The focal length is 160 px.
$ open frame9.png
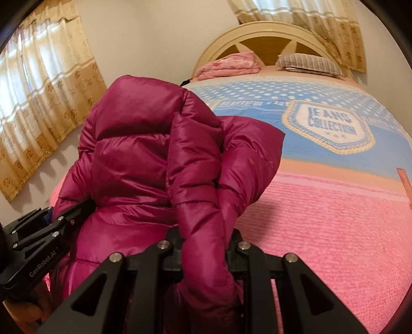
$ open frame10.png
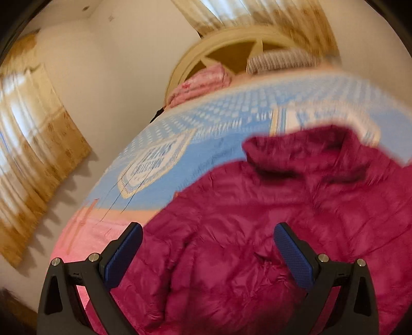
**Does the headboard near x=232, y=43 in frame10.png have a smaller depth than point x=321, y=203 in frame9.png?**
no

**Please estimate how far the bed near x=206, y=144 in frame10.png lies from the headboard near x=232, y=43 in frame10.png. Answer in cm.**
approximately 139.2cm

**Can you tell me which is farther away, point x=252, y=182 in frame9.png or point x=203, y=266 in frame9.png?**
point x=252, y=182 in frame9.png

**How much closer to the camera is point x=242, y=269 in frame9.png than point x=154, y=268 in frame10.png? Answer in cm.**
12.5cm

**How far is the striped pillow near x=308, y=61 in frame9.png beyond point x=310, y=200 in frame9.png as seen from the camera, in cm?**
approximately 60.9cm

